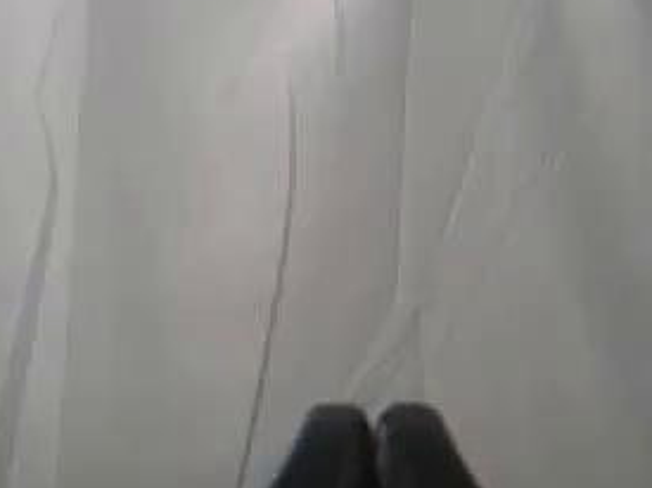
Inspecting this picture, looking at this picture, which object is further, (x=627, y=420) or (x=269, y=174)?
(x=627, y=420)

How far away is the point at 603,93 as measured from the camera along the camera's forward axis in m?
0.81

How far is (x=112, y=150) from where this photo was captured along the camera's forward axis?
0.73 m

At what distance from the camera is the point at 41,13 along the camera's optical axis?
0.72 metres

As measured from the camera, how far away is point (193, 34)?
0.74 m

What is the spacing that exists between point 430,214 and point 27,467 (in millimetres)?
301

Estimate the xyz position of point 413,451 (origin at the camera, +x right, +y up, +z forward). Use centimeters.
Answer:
(0.8, -1.8, 10.5)

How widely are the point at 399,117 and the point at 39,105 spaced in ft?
0.76

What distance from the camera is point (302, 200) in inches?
29.88

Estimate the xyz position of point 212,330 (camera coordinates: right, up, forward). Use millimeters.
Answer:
(-73, -55, 753)

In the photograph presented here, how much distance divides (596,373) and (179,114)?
1.117ft

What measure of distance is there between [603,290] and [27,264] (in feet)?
1.28

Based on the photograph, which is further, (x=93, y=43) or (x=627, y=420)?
(x=627, y=420)

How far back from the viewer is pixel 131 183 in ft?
2.41

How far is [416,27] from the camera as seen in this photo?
774mm

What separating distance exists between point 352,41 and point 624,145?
211 mm

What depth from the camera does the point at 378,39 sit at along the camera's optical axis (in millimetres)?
767

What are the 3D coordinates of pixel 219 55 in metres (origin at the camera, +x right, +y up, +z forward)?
(-0.068, 0.121, 0.744)

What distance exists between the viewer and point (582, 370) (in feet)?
2.67

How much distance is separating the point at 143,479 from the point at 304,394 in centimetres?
11.4
